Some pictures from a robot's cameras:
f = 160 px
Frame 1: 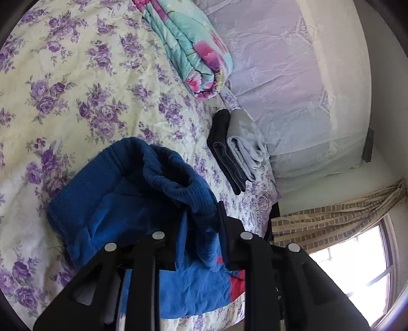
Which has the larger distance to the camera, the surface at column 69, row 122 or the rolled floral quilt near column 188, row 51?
the rolled floral quilt near column 188, row 51
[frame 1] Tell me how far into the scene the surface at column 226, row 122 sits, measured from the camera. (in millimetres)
about 523 mm
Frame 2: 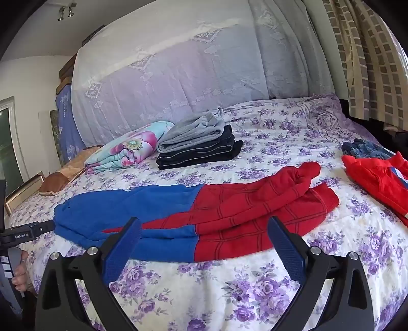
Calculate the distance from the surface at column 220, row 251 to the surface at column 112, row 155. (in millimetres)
about 680 mm
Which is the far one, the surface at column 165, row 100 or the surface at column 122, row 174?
the surface at column 165, row 100
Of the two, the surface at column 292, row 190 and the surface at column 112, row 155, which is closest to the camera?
the surface at column 292, row 190
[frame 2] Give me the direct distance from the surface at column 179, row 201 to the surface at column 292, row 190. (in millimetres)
about 201 mm
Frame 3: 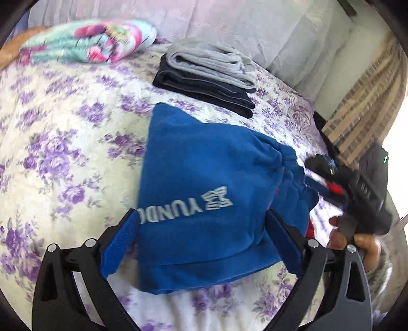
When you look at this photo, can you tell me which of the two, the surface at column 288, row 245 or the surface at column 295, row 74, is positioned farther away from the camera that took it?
the surface at column 295, row 74
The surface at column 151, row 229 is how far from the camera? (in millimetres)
about 96 mm
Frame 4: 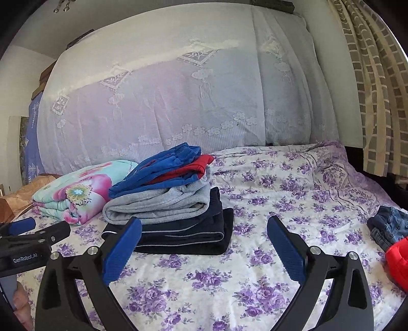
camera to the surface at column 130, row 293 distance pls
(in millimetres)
about 169 mm
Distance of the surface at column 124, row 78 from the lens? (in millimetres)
about 633 mm
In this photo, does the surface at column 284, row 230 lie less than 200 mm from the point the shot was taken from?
yes
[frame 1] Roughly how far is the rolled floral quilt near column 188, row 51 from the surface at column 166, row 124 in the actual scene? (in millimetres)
about 244 mm
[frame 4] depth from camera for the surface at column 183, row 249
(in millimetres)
about 271 mm
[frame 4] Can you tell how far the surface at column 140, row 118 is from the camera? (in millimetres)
about 674 mm
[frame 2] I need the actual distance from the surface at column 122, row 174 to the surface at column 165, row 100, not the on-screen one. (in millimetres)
about 587 mm
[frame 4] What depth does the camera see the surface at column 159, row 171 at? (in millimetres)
about 308 mm
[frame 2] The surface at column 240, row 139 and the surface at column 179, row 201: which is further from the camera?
the surface at column 240, row 139
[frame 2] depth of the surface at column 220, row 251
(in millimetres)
about 174 mm
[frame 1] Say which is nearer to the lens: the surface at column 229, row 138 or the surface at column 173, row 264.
the surface at column 173, row 264
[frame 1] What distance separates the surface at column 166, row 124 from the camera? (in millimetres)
about 262 mm
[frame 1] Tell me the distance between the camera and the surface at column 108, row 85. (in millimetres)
about 158 mm
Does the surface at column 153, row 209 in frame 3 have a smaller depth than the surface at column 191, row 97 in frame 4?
yes
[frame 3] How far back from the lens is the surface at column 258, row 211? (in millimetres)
about 110 mm
